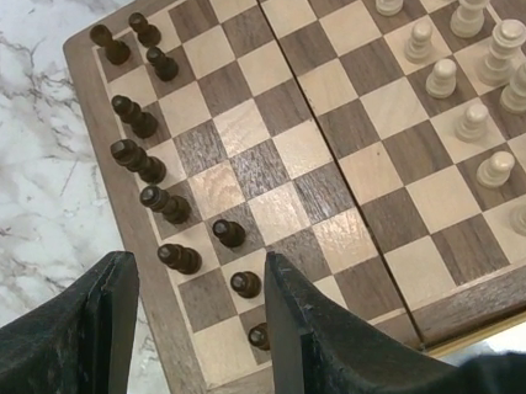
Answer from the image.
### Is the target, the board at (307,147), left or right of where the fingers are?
To reach the board at (307,147), the hand has to go right.

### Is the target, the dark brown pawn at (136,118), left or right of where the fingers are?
To reach the dark brown pawn at (136,118), the hand has to go left.

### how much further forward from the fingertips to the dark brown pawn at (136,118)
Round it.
The axial distance from the jaws to the dark brown pawn at (136,118) is 18 centimetres.

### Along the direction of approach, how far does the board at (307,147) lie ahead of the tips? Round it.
The approach depth from the fingertips to the board at (307,147) is about 15 centimetres.

